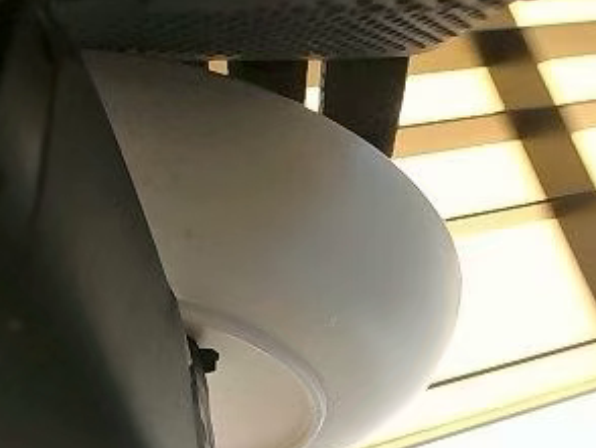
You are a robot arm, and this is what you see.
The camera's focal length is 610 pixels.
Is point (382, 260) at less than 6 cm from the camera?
No
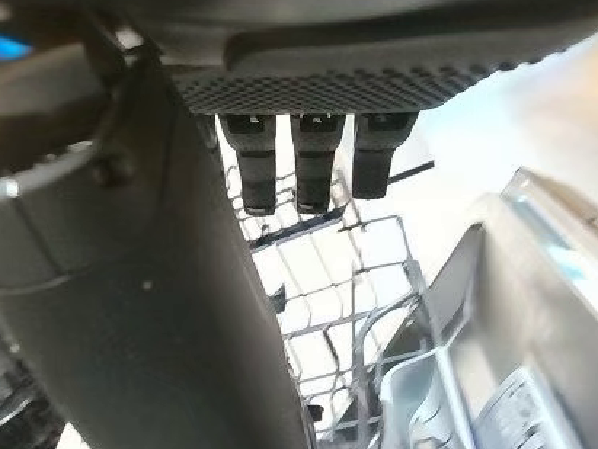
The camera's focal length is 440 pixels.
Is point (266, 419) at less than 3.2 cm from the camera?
No
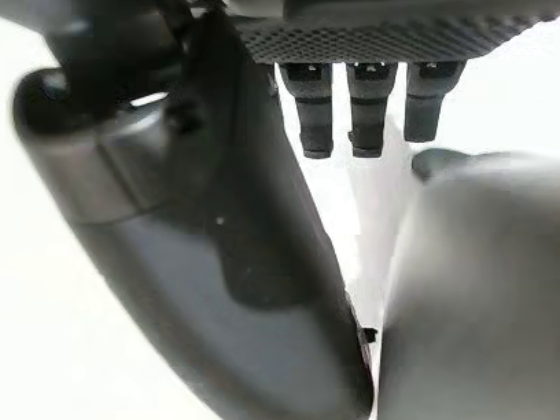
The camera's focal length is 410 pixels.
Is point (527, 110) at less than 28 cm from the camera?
No
